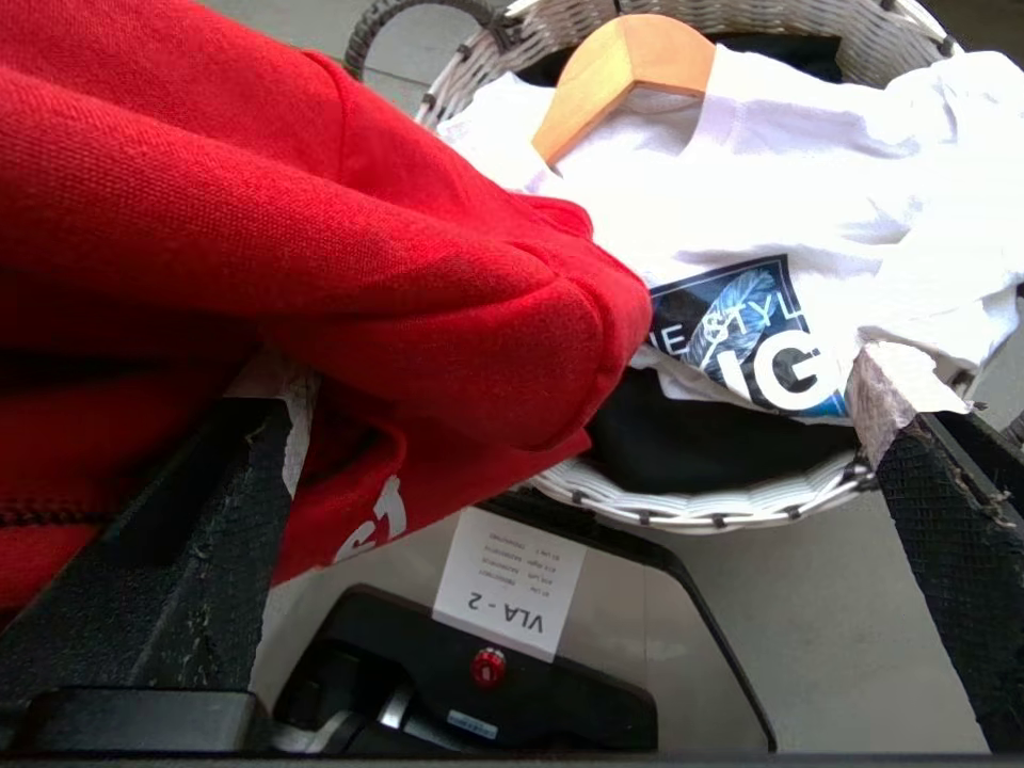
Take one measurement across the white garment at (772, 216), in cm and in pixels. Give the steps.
Real span ~ 20.7 cm
Opposite edges: (769, 410), (776, 62)
Span in pixels = sqrt((776 - 769)**2 + (410 - 62)**2) = 348 px
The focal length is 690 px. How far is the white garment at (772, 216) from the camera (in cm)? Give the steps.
Distance = focal length * real span / span in pixels = 690 * 20.7 / 348 = 41.0 cm
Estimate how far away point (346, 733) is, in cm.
46.8
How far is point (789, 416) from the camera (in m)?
0.415
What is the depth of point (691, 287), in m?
0.410
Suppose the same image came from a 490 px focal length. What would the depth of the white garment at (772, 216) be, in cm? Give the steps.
Distance = focal length * real span / span in pixels = 490 * 20.7 / 348 = 29.1 cm
